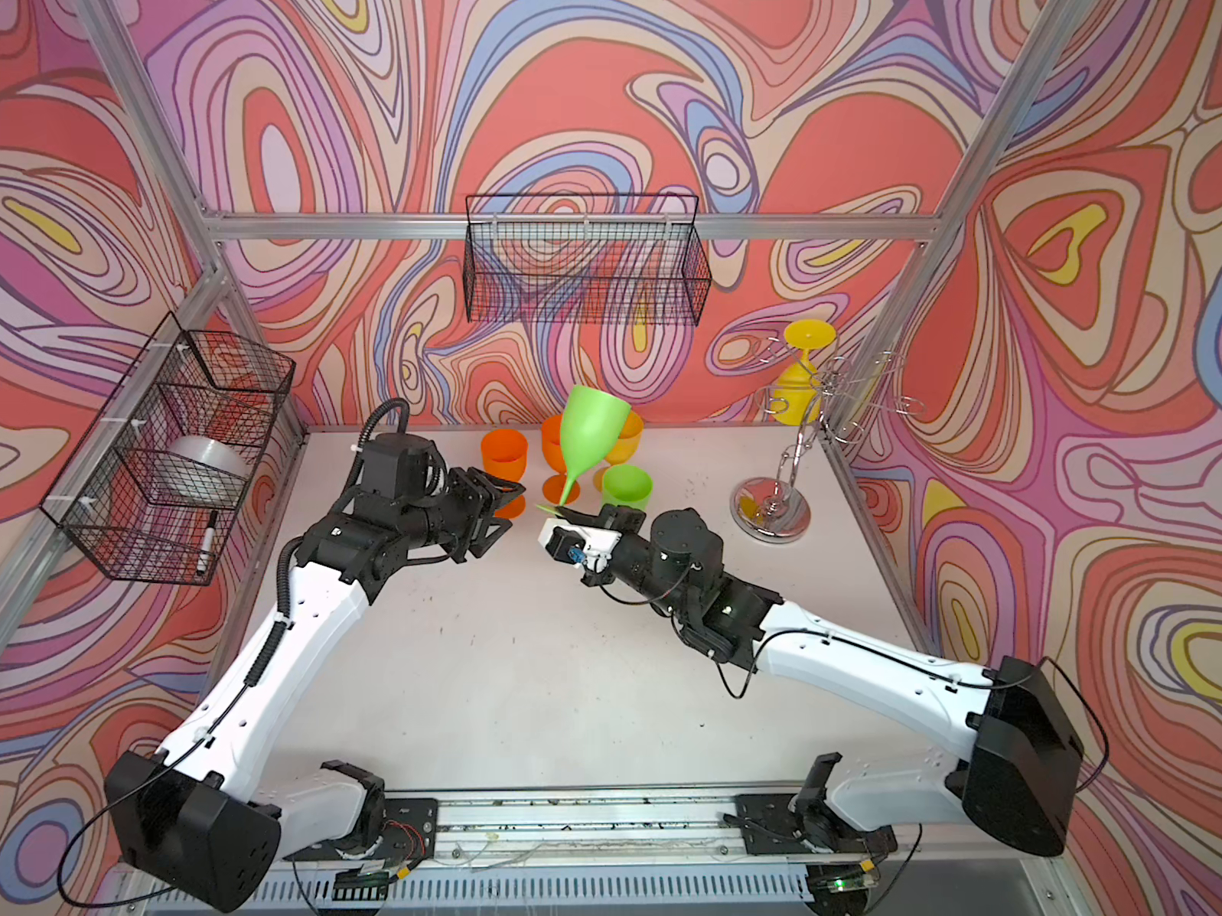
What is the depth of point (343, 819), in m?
0.613
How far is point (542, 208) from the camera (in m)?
0.935
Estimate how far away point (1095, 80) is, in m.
0.691
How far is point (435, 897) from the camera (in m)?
0.698
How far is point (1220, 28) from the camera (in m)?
0.560
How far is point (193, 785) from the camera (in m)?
0.385
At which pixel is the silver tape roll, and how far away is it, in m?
(194, 469), 0.710 m
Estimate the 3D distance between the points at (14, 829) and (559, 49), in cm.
113.0
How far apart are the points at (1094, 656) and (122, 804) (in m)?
0.996
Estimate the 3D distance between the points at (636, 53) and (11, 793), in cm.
116.3
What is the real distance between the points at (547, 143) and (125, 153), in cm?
59.3
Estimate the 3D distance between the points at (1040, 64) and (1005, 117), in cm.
6.2
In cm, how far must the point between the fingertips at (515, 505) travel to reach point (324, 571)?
29.1
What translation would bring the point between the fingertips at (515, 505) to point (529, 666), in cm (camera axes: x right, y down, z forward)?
1.5, 26.3, 15.9
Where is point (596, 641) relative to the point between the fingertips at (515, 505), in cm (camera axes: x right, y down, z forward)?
12.5, 23.2, 18.8
